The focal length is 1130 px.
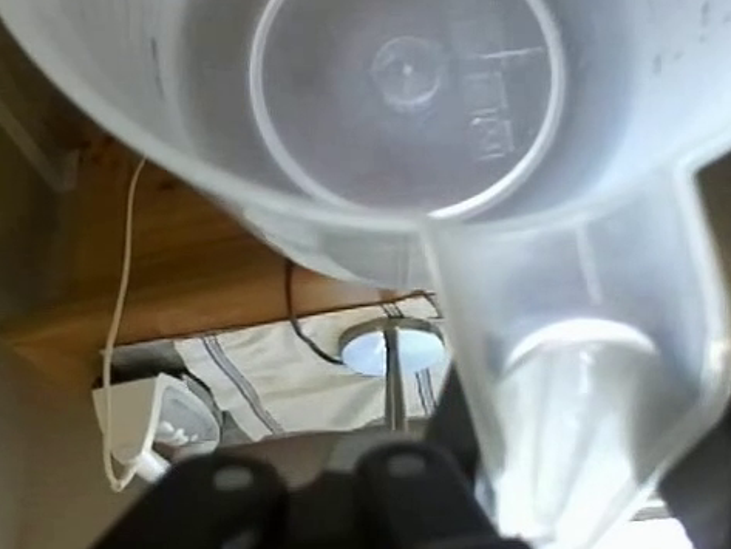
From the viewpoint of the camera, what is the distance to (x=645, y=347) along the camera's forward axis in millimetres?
147

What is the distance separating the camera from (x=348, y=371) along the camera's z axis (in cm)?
142.9

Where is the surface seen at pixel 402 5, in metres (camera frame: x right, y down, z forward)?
(0.008, -0.056, 0.235)

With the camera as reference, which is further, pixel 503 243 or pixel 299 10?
pixel 299 10

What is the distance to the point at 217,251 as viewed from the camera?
4.904 ft

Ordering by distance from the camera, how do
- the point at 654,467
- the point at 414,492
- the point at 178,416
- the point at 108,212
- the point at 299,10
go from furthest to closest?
the point at 108,212, the point at 178,416, the point at 299,10, the point at 654,467, the point at 414,492

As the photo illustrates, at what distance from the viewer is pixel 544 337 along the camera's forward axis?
148 millimetres

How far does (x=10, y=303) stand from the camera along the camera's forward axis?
1.734 meters

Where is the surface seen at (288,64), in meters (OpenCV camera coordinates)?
(-0.016, -0.043, 0.232)

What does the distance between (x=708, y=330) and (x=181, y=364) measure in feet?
4.209

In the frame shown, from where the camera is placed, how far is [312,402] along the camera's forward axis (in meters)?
1.481

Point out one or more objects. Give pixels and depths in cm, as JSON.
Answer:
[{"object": "jug", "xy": [408, 79], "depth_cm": 23.2}, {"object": "handle", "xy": [588, 381], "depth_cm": 14.6}]

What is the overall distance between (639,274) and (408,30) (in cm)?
10.3

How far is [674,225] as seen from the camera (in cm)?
15.0

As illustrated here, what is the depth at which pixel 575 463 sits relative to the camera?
0.473 ft

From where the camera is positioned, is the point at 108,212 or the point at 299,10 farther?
the point at 108,212

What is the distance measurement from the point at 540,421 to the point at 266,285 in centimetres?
123.2

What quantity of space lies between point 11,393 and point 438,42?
159.5 centimetres
